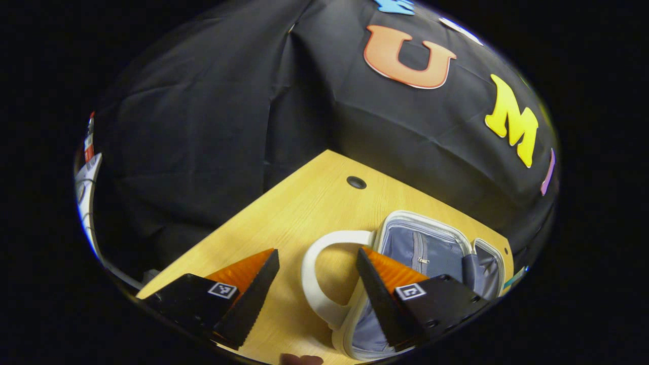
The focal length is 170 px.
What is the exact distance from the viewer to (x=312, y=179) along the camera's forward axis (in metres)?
0.337

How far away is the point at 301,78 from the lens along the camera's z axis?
0.412 m

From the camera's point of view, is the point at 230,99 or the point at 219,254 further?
the point at 230,99

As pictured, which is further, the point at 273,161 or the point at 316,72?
the point at 273,161

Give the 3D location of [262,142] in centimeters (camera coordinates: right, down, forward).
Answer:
(-21.4, -16.6, 52.1)

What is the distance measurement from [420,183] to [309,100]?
46.2cm

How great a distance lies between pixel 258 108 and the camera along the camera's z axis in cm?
44.5

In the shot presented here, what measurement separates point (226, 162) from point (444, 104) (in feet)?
2.361

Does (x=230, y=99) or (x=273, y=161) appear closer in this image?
(x=230, y=99)

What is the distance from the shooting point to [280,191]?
0.276 meters

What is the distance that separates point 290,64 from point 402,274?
62.0 cm

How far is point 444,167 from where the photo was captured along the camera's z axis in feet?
1.257

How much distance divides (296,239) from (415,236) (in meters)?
0.170

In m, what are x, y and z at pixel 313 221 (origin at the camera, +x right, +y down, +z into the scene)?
(-0.015, 0.064, 0.238)

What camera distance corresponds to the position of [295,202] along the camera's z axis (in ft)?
0.863

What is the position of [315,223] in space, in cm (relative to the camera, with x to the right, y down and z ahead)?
(-1.2, 6.7, 23.6)

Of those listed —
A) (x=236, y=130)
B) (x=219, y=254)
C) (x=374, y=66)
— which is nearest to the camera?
(x=219, y=254)

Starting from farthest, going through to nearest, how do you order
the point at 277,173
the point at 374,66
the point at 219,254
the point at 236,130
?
the point at 277,173 > the point at 236,130 > the point at 374,66 > the point at 219,254

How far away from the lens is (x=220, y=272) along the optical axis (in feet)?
0.267

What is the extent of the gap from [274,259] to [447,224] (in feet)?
1.435

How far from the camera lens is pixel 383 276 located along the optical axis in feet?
0.290

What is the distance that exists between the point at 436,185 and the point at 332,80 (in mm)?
487

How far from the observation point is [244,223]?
0.646 feet
